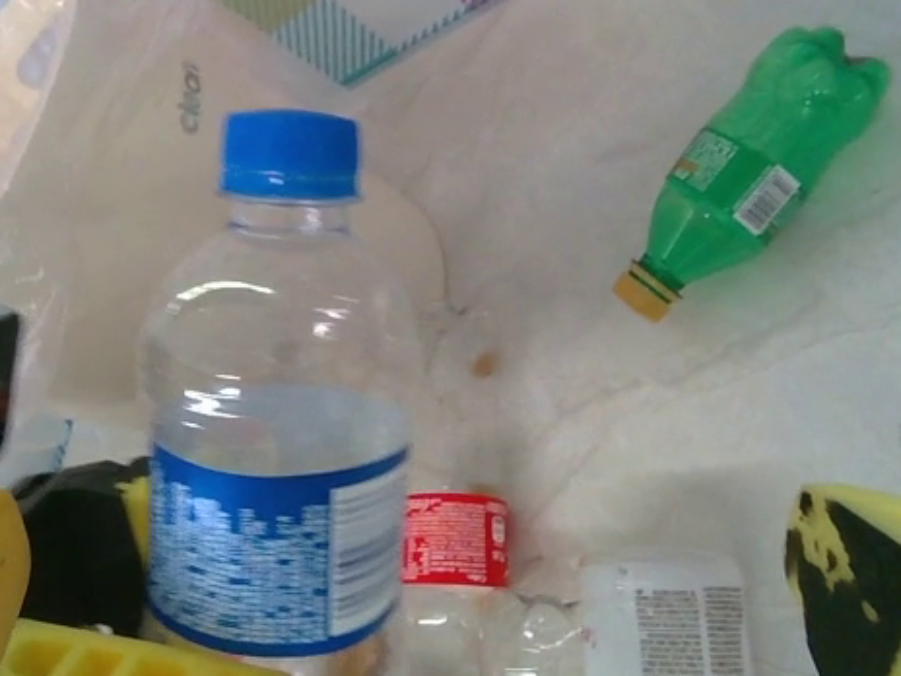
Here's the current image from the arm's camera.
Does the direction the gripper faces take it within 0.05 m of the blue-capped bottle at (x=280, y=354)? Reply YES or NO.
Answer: YES
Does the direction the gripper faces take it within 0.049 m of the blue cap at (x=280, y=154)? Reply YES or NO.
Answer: YES
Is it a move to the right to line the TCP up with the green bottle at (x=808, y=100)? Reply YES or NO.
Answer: YES
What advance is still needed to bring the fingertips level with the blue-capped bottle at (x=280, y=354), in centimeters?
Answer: Approximately 6.3 cm
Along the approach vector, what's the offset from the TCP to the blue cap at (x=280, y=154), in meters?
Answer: Approximately 0.082 m
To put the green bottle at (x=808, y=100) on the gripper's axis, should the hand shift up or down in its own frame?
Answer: Down
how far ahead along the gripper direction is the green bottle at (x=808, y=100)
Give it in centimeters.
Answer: Approximately 27.9 cm
